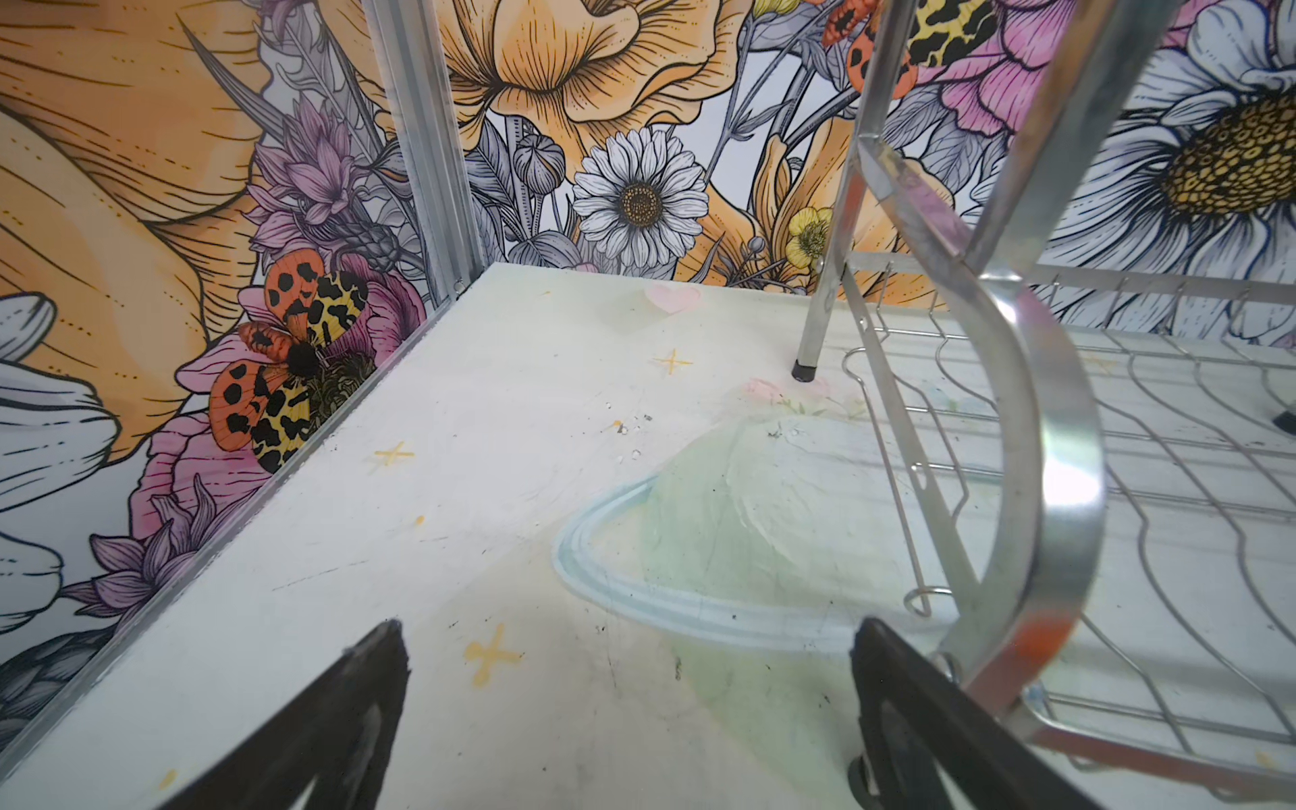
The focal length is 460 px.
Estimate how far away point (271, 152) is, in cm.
29.0
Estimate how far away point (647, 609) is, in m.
0.21
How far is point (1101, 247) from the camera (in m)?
0.37
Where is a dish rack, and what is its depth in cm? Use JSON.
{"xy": [1060, 468], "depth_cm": 8.8}
